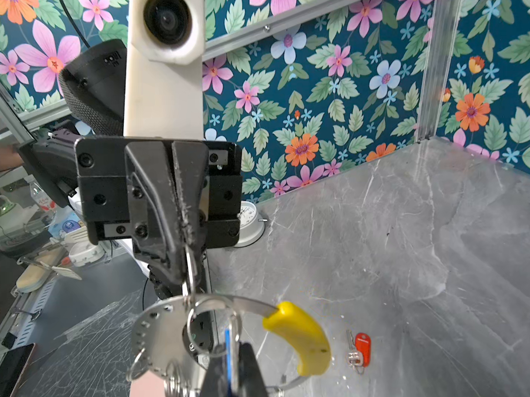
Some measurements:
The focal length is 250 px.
To line the hand up with the blue-tagged key at (229, 342), how far left or right, and how far up or down? A rough figure will do.
Right by 0 mm; up by 11 mm
Q: how far are the fingertips from the red-tagged key at (361, 349)? A rough figure will do.
375 mm
